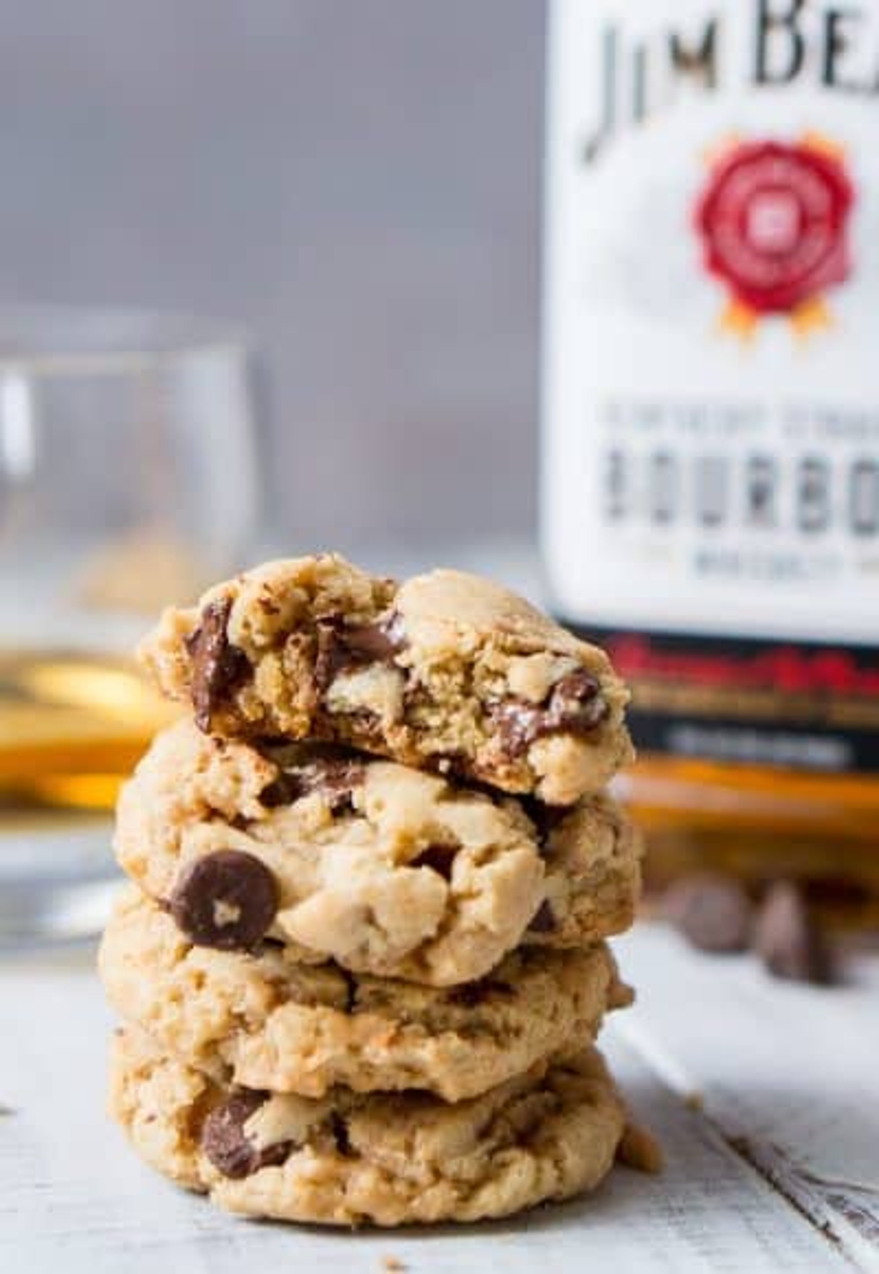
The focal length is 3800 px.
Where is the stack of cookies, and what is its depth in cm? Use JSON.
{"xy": [372, 899], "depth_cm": 46.3}
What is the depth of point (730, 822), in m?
0.665
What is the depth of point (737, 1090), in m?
0.542
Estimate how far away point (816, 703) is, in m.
0.650
